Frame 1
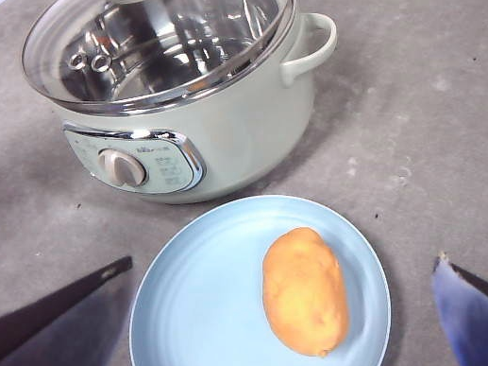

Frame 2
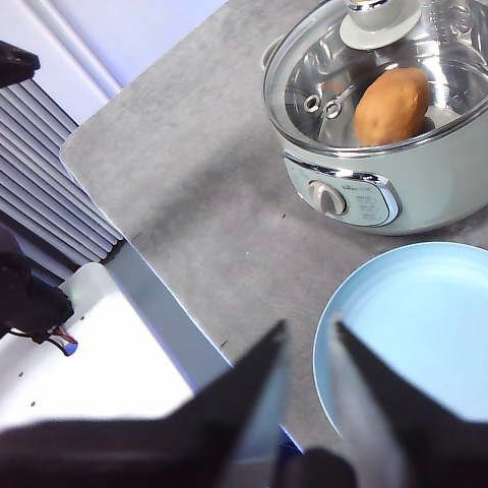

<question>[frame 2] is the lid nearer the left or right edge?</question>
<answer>right</answer>
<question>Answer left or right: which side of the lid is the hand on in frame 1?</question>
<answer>right</answer>
